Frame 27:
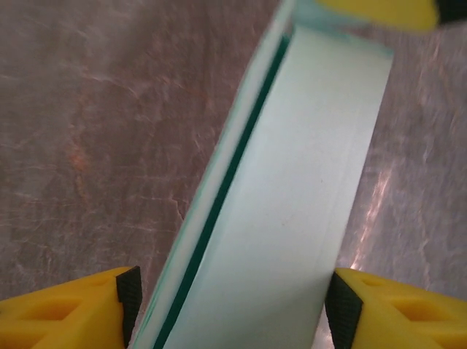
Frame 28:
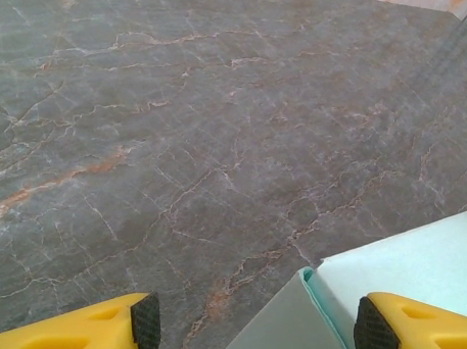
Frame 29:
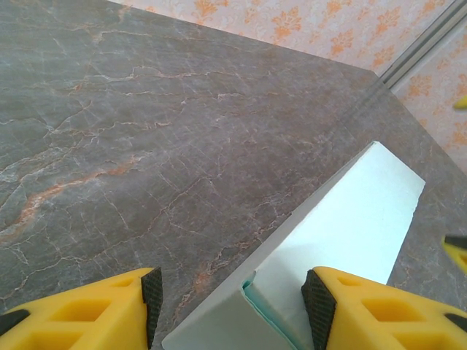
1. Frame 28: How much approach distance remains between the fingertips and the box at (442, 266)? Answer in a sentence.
That'd be 0.032 m.
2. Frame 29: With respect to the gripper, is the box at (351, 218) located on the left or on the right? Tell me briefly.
Easy: right.
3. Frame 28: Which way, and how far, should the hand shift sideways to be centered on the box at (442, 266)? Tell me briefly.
Probably 0.059 m to the right.
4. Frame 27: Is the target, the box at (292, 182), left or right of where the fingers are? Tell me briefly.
The box at (292, 182)? right.
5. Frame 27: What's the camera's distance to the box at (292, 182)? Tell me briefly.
Around 0.089 m.
